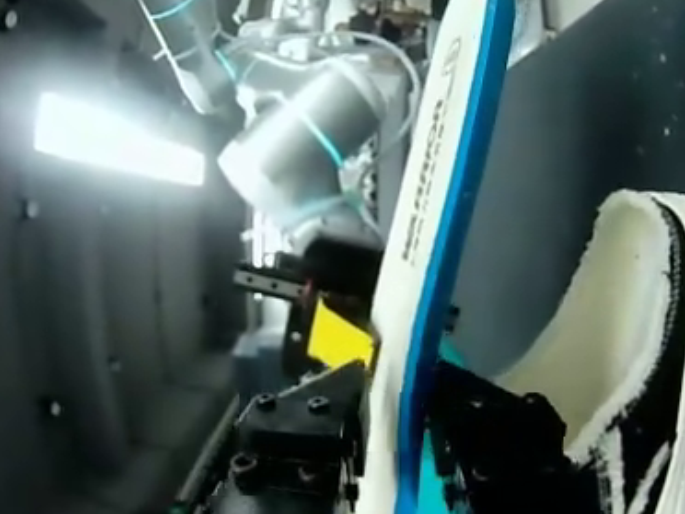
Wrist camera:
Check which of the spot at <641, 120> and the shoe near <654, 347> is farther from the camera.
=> The spot at <641, 120> lies farther out.
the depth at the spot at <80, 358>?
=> Maybe 2.67 m.
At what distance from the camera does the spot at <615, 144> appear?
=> I'd estimate 0.20 m.
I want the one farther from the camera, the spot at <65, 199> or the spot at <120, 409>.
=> My answer is the spot at <120, 409>.
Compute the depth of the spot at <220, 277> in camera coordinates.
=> The depth is 5.54 m.
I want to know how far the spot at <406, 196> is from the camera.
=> Approximately 0.13 m.
